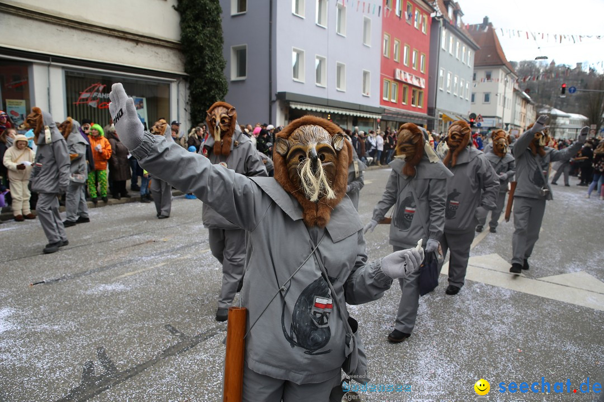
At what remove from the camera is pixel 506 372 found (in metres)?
3.47

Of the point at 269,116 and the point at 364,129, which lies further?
the point at 364,129

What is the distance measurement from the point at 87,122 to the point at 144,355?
8178mm

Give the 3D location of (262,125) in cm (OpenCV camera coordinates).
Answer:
(-166, -316, 1767)

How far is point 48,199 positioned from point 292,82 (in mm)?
16820

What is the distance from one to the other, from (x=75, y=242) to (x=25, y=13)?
26.7ft

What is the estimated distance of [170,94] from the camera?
53.1 ft

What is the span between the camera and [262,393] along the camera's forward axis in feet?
6.38

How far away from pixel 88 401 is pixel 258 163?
2.57 meters

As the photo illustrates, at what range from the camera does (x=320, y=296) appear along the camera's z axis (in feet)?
6.34

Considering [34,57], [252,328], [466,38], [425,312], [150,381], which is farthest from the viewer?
[466,38]

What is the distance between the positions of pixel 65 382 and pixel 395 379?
8.20 ft

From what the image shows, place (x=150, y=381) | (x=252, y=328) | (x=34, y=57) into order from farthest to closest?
(x=34, y=57), (x=150, y=381), (x=252, y=328)

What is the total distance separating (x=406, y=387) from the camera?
3230 mm

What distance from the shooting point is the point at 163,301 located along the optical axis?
4660 mm

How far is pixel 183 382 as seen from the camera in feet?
10.4

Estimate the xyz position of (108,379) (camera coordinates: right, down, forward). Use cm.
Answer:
(-146, 135, 318)

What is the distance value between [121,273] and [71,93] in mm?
9810

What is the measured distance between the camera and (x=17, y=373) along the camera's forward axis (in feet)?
10.6

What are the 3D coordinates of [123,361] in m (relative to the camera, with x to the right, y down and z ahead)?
(-1.45, 1.31, 3.42)

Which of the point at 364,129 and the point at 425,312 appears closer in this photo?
the point at 425,312

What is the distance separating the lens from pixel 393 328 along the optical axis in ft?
13.9

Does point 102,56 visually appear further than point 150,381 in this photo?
Yes
